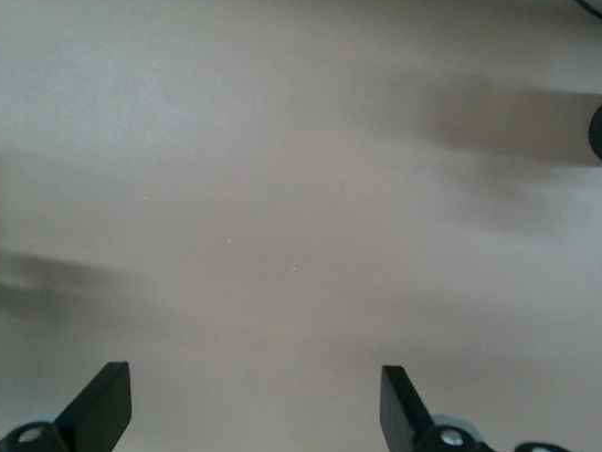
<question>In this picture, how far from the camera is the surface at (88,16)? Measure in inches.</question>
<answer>21.9</answer>
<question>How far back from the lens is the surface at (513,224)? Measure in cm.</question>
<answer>59.1</answer>
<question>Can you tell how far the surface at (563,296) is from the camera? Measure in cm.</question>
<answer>60.2</answer>
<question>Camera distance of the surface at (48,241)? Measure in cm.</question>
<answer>59.0</answer>
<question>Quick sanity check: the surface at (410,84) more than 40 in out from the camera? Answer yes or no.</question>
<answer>No.</answer>
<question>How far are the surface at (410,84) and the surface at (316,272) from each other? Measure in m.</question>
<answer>0.283</answer>
